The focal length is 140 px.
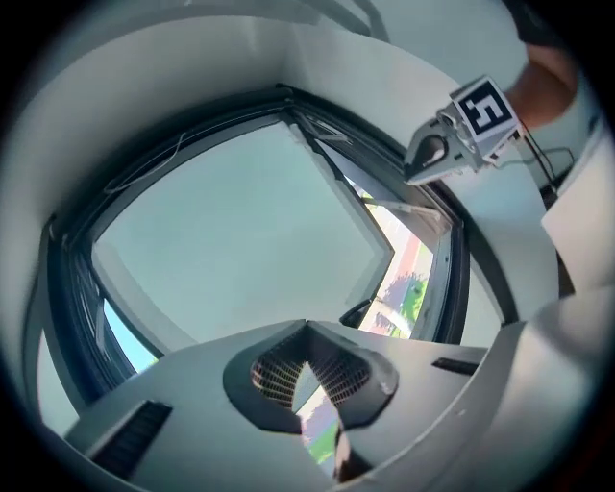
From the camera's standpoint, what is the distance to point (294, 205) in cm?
46.0

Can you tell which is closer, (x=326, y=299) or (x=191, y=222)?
(x=191, y=222)

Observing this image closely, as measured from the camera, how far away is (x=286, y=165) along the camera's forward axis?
471 millimetres

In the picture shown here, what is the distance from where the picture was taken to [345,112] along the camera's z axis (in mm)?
388

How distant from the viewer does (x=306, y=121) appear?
455 millimetres

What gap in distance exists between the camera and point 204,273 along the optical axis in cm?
31.4

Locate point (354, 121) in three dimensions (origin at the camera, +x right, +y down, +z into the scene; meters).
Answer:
(0.152, -0.412, 0.388)

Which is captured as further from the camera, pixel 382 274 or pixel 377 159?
pixel 382 274

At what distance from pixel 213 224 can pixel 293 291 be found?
29.0 centimetres

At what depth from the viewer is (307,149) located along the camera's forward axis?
509mm

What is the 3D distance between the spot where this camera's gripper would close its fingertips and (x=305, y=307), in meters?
0.340

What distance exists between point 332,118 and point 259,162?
0.288 meters

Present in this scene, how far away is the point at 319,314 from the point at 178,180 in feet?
1.926

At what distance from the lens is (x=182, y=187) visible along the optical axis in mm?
311

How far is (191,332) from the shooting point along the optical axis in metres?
0.271

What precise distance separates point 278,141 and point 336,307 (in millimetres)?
636

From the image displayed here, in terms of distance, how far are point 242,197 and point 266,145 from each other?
22.9cm

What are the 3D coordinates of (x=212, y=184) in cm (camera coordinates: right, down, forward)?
(-27.2, -17.0, 35.3)

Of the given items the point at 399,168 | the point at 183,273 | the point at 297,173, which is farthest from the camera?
the point at 297,173

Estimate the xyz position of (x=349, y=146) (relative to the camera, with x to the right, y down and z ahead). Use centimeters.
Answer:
(14.4, -34.6, 44.5)

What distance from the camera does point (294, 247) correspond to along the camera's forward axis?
1.435 ft

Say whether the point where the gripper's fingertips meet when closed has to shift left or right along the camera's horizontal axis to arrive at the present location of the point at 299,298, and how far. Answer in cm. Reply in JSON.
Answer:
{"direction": "left", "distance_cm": 3.5}

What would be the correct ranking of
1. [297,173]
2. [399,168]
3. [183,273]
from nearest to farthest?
[183,273] < [399,168] < [297,173]

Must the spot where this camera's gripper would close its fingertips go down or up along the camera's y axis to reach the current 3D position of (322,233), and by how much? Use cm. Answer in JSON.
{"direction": "up", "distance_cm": 9.3}

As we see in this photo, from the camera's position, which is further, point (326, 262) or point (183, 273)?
point (326, 262)

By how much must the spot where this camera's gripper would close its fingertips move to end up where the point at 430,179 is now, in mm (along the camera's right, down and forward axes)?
(182, -155, 64)

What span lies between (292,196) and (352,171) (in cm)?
28.4
